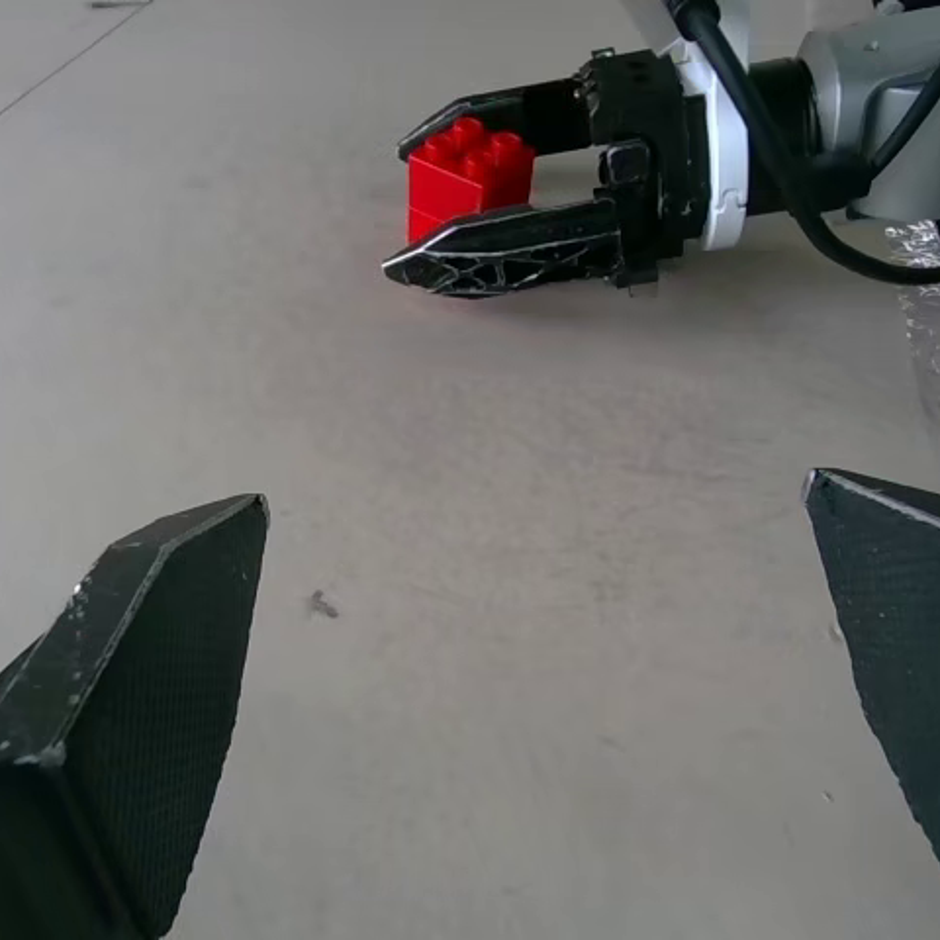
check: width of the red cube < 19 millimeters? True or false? false
